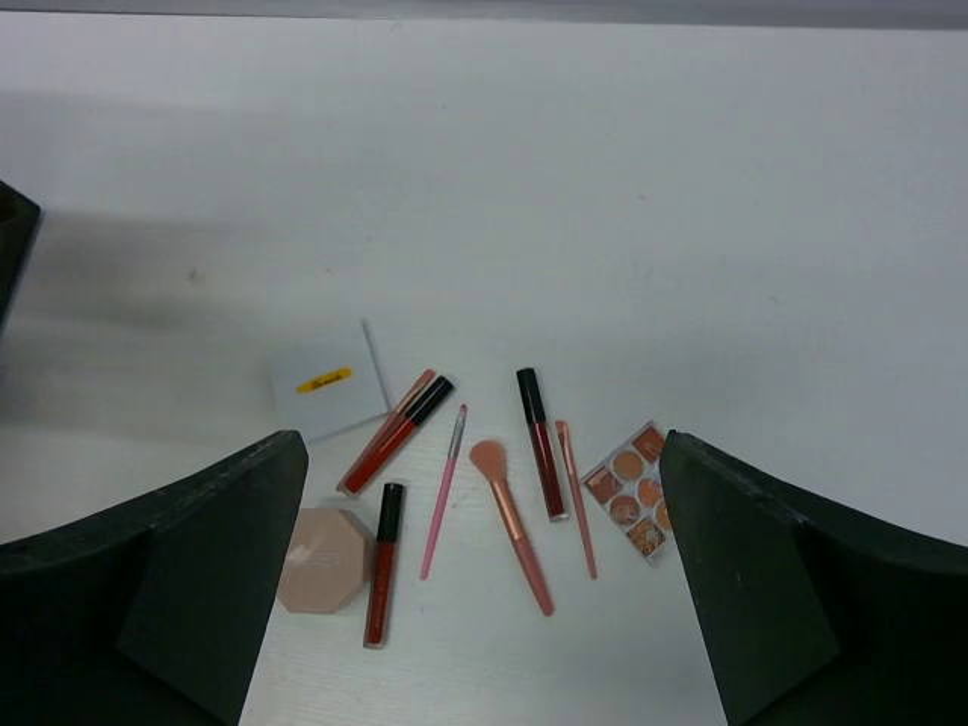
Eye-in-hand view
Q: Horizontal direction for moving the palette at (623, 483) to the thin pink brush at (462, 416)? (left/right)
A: left
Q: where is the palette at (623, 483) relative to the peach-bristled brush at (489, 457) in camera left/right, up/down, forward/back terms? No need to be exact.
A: 88 millimeters to the right; 15 millimeters down; 13 millimeters back
